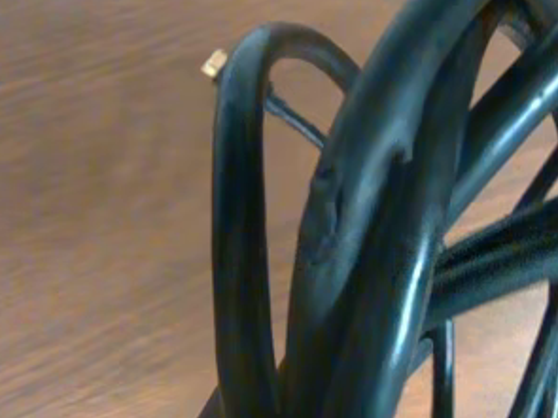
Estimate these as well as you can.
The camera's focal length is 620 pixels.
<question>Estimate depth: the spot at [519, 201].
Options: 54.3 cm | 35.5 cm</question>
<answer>35.5 cm</answer>
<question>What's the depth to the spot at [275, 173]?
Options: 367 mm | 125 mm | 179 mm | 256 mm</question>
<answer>367 mm</answer>
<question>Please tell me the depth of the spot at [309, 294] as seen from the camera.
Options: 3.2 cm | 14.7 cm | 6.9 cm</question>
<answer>6.9 cm</answer>
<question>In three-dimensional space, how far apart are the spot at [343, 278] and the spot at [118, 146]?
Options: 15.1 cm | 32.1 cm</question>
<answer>32.1 cm</answer>
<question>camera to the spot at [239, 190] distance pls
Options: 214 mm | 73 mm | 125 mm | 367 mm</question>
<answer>73 mm</answer>
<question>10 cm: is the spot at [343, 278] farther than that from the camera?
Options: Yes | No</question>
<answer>No</answer>
